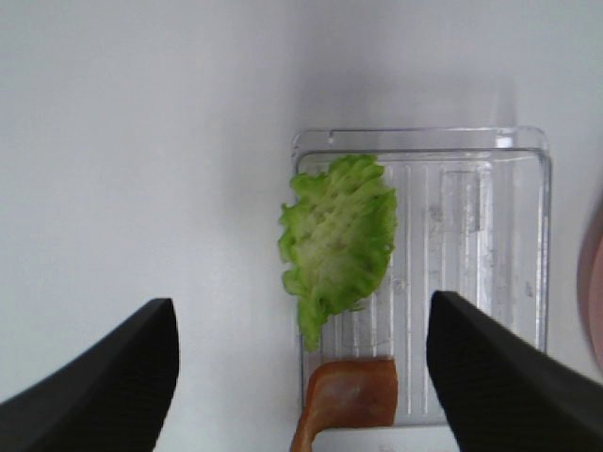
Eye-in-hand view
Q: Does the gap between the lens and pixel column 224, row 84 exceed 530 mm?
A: nope
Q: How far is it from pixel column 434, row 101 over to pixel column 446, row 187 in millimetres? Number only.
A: 54
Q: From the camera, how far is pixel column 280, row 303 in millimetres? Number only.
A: 292
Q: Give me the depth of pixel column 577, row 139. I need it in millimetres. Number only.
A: 295
